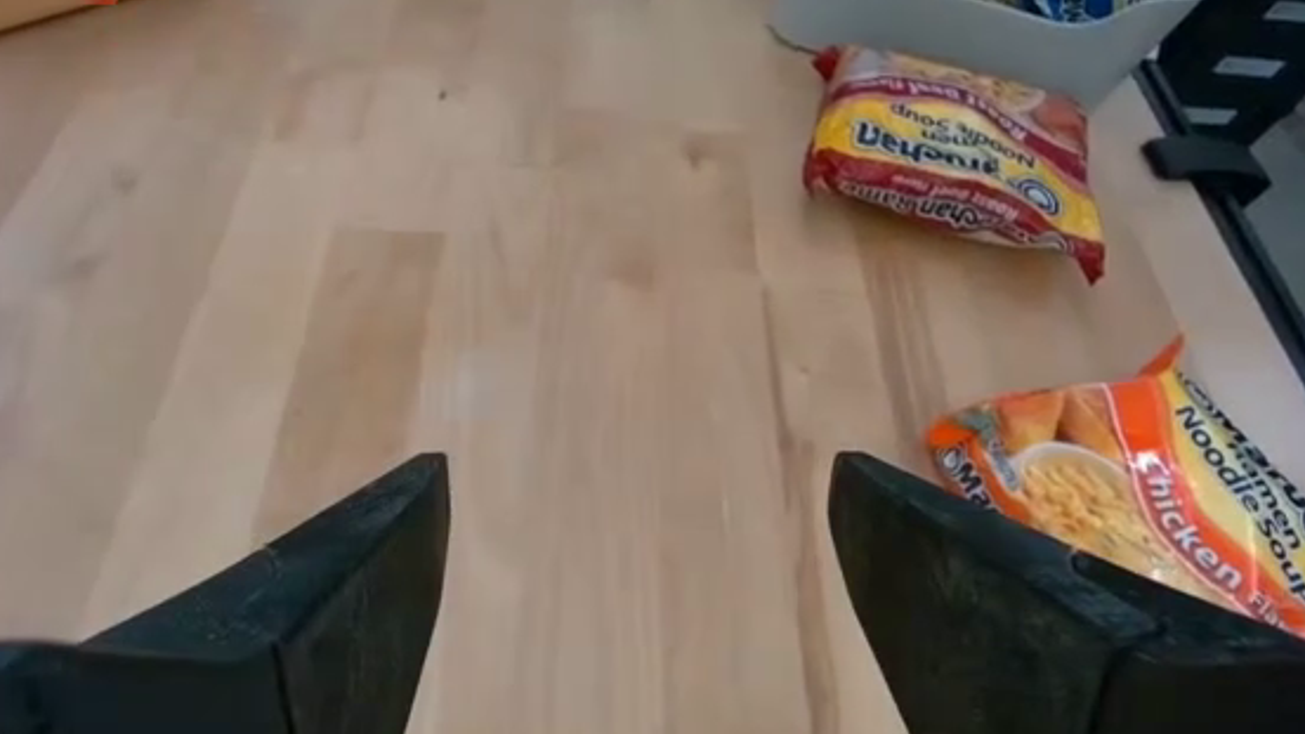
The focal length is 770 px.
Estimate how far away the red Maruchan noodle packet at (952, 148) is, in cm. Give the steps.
Real size: about 12.4 cm
Opposite edges: (821, 106), (1088, 193)
Apparent size = sqrt((1088 - 821)^2 + (193 - 106)^2) = 281 px
Distance = focal length * real size / apparent size = 770 * 12.4 / 281 = 34.0 cm
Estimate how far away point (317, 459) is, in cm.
27.6
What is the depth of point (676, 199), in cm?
35.6
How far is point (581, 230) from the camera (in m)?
0.342
